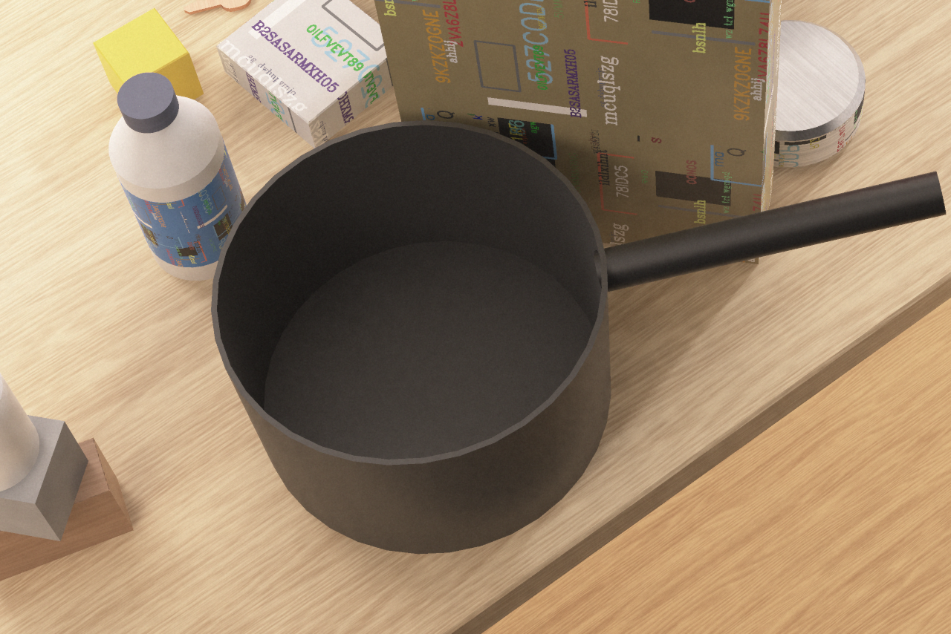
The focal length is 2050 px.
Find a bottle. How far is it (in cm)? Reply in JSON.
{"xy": [174, 175], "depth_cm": 108.8}
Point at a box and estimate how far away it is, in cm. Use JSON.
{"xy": [310, 63], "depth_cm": 120.8}
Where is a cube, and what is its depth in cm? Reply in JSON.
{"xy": [148, 54], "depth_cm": 120.5}
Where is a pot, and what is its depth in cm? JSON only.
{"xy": [455, 323], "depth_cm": 113.9}
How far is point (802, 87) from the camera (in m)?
1.157
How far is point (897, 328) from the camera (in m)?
1.136
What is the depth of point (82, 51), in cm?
126.5
